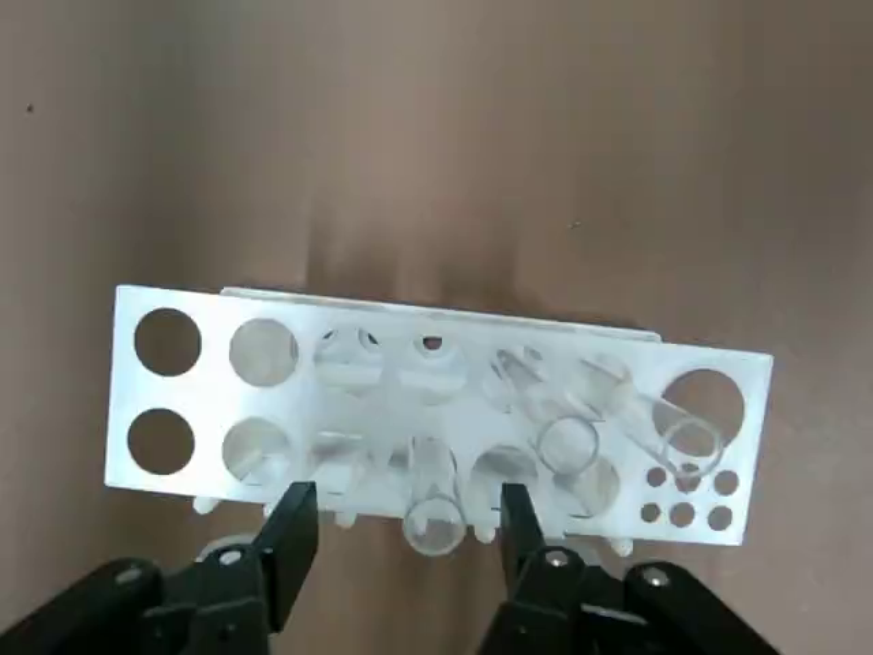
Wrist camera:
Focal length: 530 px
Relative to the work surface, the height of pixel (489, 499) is 3.8 in.
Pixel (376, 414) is 3.8 in above the work surface.
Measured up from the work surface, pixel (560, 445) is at 3.8 in.
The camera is 10.8 in above the work surface.
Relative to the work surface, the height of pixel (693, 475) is 3.9 in.
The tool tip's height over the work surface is 4.8 in.
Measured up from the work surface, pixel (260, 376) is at 3.8 in.
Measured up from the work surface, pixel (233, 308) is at 3.8 in.
